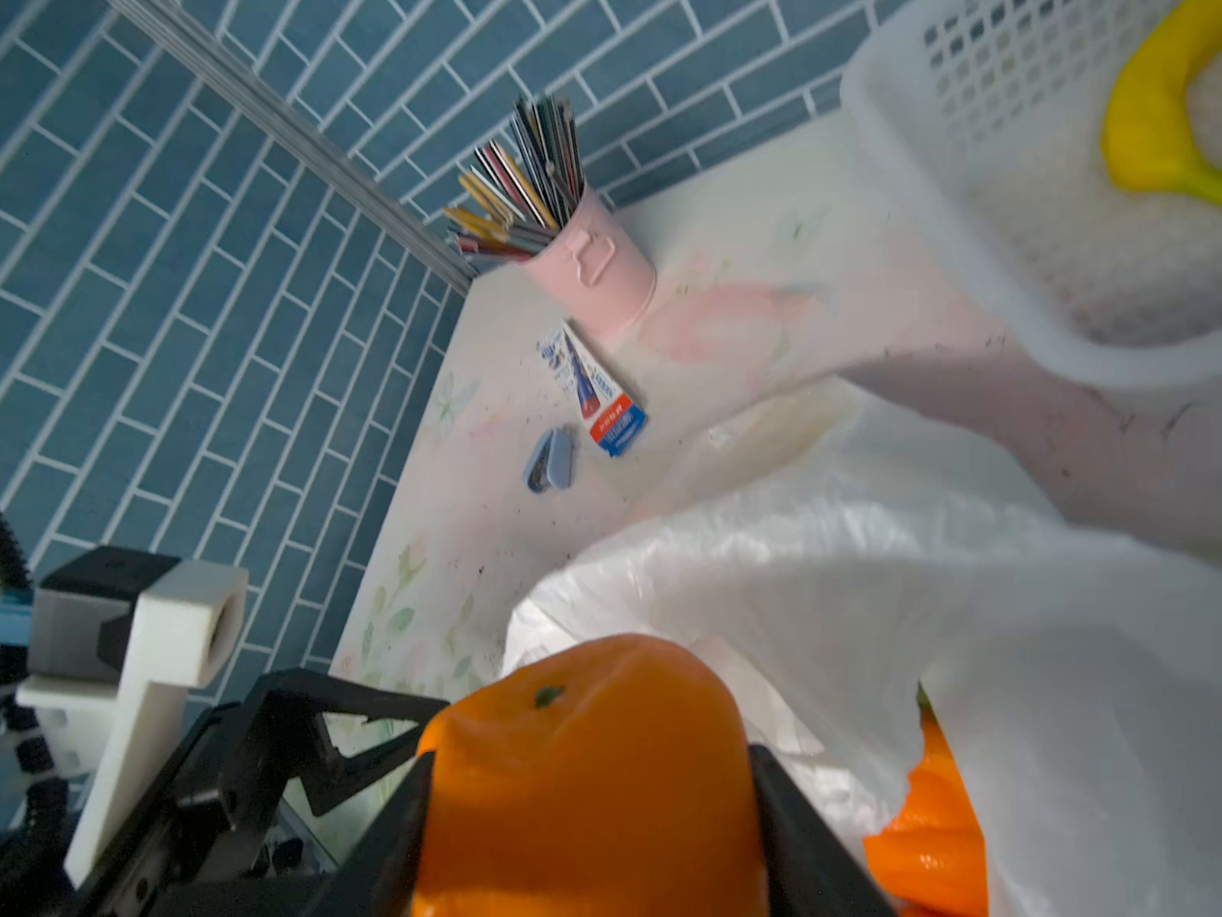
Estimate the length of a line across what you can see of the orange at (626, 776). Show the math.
Physical span ≈ 5.0 cm
Edge pixels: (432, 776), (751, 776)
Apparent span = 751 - 432 = 319 px
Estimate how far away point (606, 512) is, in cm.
44.6
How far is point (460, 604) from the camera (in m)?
0.525
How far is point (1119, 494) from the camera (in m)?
0.240
